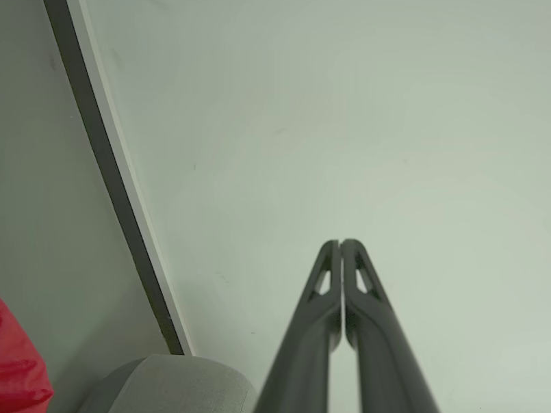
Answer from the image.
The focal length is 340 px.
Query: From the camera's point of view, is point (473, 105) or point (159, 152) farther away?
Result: Point (159, 152).
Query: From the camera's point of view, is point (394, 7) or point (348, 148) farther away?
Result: Point (348, 148).
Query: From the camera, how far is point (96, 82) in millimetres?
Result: Approximately 656 mm.
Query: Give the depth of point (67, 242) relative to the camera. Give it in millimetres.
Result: Approximately 672 mm.
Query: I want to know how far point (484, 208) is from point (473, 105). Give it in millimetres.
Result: Approximately 214 mm.
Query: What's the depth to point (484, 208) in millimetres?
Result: Approximately 623 mm.
